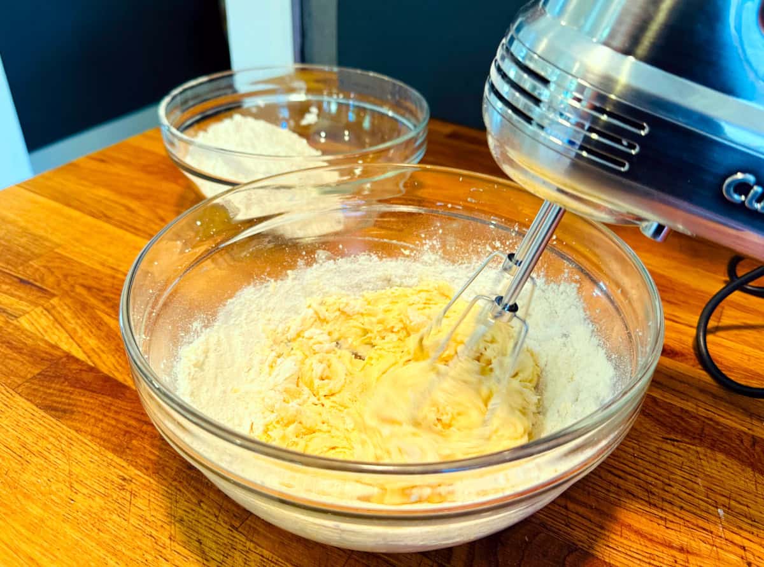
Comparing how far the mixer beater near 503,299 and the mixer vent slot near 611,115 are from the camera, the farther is the mixer beater.
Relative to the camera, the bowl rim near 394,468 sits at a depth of 0.33 m.
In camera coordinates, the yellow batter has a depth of 0.46 m.
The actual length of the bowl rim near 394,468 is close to 0.22 m.
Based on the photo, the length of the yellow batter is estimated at 0.14 m.
